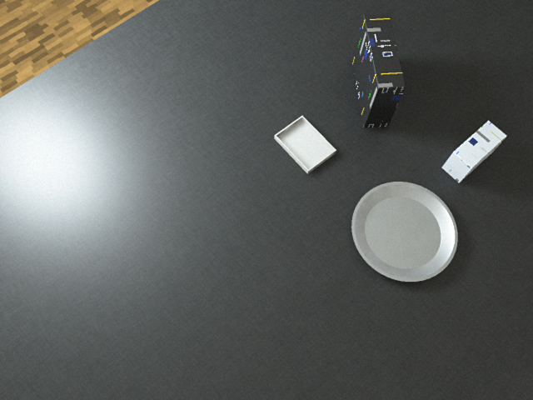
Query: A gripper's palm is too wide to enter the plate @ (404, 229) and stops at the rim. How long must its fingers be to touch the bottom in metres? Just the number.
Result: 0.009
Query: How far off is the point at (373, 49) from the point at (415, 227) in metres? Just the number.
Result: 0.269
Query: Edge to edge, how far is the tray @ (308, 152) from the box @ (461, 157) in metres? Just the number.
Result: 0.166
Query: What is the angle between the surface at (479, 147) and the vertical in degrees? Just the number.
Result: 90
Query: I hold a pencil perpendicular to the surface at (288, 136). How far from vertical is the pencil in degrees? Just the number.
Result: 1
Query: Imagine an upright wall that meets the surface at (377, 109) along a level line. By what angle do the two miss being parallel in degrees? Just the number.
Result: 0
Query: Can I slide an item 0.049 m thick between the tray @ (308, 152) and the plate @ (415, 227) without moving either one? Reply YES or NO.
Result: YES
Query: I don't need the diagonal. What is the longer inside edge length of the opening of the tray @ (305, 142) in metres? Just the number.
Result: 0.077
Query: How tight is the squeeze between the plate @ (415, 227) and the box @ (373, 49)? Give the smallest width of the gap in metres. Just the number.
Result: 0.103
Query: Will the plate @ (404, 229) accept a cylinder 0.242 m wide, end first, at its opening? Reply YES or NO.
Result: NO
